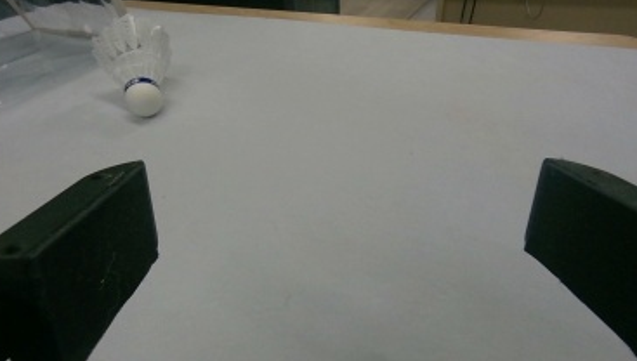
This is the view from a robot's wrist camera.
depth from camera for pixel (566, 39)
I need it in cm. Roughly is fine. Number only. 37
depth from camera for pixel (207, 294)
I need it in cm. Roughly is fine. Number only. 16
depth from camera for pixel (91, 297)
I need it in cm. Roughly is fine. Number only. 6
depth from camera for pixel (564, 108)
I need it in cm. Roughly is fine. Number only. 26
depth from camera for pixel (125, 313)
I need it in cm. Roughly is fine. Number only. 16
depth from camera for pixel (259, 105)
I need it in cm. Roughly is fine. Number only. 29
